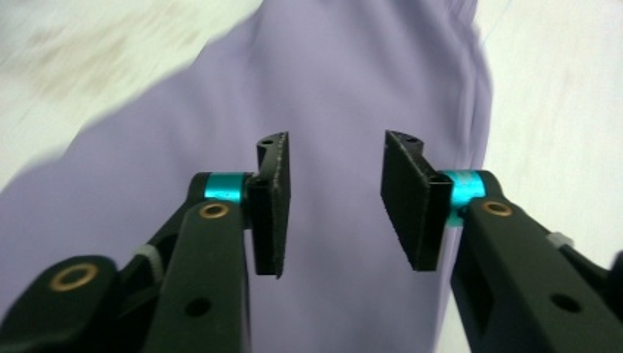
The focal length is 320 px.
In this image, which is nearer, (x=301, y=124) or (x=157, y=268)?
(x=157, y=268)

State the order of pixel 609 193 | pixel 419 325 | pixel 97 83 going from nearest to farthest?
pixel 419 325 → pixel 609 193 → pixel 97 83

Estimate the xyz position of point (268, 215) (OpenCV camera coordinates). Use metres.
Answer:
(-0.011, 0.010, 0.081)

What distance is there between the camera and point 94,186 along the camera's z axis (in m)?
0.176

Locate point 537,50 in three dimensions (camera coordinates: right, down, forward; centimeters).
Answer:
(17.3, -9.6, 24.2)

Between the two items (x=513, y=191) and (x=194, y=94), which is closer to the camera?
(x=513, y=191)

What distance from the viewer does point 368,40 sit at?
0.813ft

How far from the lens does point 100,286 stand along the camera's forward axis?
53 millimetres

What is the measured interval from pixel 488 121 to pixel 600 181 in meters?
0.067

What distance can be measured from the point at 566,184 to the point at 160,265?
0.677 ft

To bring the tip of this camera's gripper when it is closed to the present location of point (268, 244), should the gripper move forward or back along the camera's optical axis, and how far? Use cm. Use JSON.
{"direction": "back", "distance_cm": 2.8}

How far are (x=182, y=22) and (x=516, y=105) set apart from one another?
0.259m

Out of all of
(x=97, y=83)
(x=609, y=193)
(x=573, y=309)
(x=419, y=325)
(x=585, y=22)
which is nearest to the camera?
(x=573, y=309)

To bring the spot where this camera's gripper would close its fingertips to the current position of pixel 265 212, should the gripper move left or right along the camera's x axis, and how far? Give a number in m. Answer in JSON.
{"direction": "left", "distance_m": 0.020}

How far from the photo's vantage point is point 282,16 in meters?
0.265

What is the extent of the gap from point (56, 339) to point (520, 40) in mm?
315

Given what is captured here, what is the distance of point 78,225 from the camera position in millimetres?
163

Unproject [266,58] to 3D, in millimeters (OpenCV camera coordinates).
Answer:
(-33, -87, 236)

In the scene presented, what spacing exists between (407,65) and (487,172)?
6.55 inches

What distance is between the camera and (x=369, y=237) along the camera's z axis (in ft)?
0.524

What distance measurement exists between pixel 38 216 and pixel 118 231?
4.5 centimetres

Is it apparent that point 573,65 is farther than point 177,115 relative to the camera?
Yes

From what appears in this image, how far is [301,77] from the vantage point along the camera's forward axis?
22.5cm

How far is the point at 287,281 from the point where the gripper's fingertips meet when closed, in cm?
5.9

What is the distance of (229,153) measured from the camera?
0.188 meters

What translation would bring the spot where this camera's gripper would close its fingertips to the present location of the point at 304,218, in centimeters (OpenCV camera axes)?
(-1.2, 1.5, 5.3)

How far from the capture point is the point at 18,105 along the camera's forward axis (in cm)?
20.9
